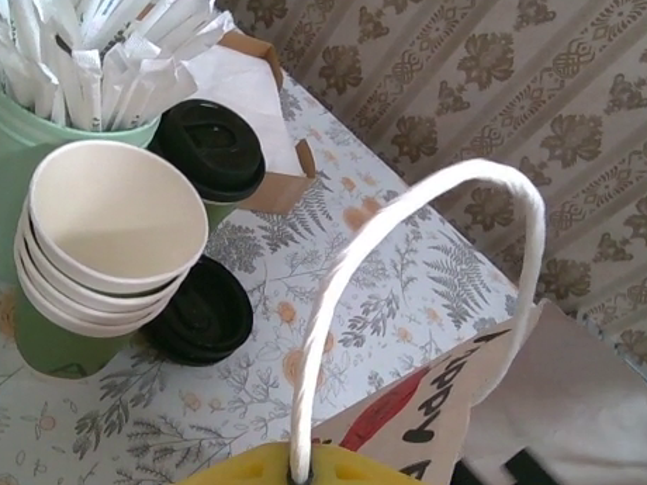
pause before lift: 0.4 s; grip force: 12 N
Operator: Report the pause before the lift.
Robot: The pause before the lift is 0.4 s.
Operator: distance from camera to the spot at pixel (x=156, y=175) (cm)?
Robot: I'd say 30.2 centimeters.
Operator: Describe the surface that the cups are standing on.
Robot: They are on a white surface with a grey and orange botanical print.
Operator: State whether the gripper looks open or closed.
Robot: The gripper looks closed, with its yellow fingers together at the white rope.
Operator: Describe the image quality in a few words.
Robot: Slightly soft and grainy
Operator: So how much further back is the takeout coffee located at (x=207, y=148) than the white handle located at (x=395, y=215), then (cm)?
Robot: It's 30.1 centimeters deeper.
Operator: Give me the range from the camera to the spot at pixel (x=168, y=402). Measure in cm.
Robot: I'd estimate 38.4 centimeters.
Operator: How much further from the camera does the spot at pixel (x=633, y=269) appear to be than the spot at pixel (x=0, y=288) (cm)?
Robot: 35.6 centimeters.
